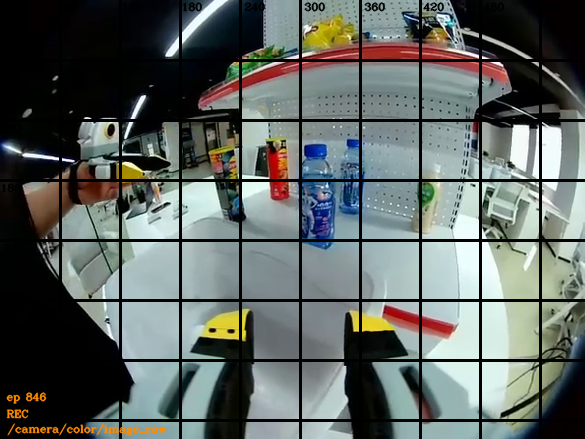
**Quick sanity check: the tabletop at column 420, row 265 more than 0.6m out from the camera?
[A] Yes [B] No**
[B] No

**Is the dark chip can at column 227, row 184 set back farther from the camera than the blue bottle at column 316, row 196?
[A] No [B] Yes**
[B] Yes

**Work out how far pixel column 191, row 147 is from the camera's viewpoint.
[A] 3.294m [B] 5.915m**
[B] 5.915m

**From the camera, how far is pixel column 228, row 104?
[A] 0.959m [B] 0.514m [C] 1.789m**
[B] 0.514m

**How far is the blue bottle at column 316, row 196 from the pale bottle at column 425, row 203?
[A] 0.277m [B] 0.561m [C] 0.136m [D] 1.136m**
[A] 0.277m

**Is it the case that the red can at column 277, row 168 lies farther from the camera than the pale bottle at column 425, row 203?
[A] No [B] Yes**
[B] Yes

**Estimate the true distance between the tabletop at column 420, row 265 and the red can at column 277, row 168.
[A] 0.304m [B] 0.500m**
[B] 0.500m

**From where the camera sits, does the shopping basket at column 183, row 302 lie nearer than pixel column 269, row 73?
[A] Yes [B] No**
[B] No

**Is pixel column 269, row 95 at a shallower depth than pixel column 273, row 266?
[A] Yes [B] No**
[B] No

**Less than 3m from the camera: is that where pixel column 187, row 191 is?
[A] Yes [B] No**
[A] Yes

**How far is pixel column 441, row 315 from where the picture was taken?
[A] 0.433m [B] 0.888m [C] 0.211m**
[C] 0.211m

